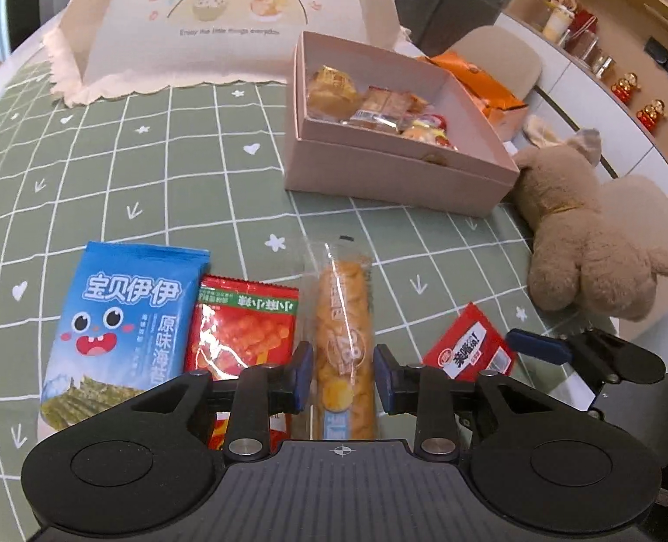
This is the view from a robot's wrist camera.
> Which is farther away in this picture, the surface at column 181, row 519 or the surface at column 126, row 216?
the surface at column 126, row 216
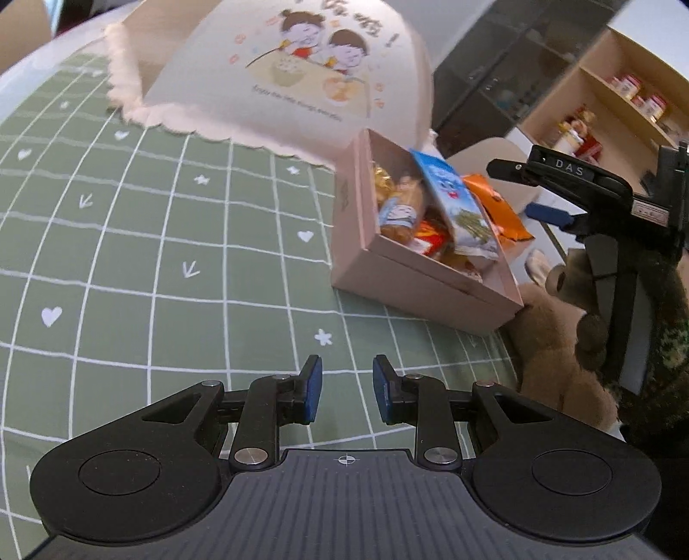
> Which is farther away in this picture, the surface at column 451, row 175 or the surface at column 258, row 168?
the surface at column 451, row 175
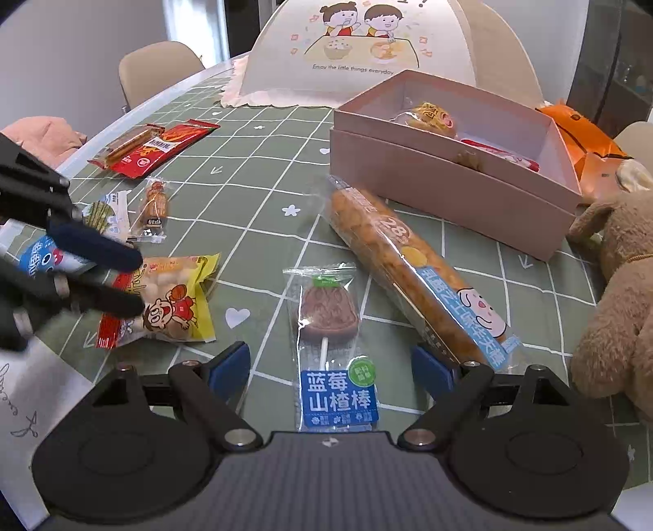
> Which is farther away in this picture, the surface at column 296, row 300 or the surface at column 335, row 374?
the surface at column 296, row 300
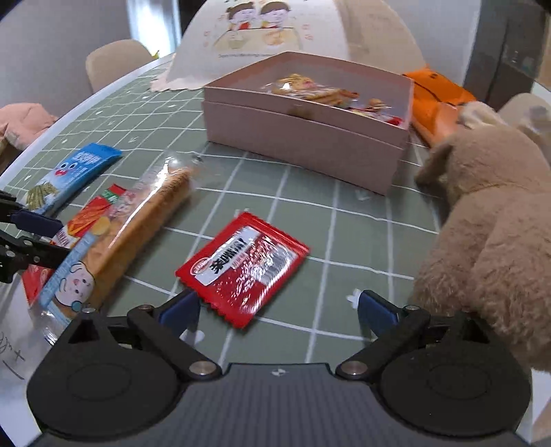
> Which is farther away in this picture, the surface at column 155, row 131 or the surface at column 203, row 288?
the surface at column 155, row 131
